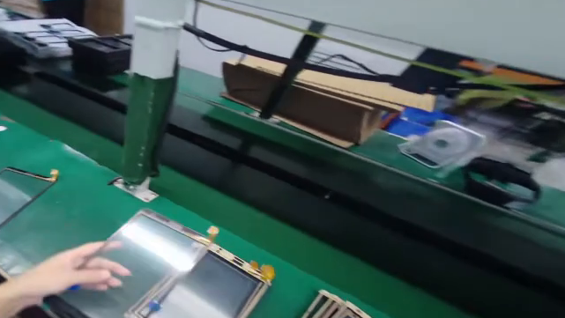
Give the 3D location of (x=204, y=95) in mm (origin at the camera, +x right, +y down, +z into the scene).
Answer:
(-311, -352, 1212)

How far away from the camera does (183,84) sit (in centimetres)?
121.6

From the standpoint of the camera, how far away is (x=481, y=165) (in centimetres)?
136.2

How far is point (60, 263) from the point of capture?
245 mm

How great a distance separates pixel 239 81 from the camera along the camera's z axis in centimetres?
117.4

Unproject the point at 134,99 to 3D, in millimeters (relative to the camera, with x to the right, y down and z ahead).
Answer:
(-199, -119, 380)

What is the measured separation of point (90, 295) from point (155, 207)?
0.253 meters

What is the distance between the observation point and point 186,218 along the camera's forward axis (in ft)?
1.659

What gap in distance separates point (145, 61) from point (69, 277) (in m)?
0.364

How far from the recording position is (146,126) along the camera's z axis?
1.321 ft

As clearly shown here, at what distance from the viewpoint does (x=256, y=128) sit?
44.45 inches

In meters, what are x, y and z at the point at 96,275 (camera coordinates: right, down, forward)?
(-0.203, 0.178, 0.258)

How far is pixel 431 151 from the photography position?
1.237 m

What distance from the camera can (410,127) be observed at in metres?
3.195
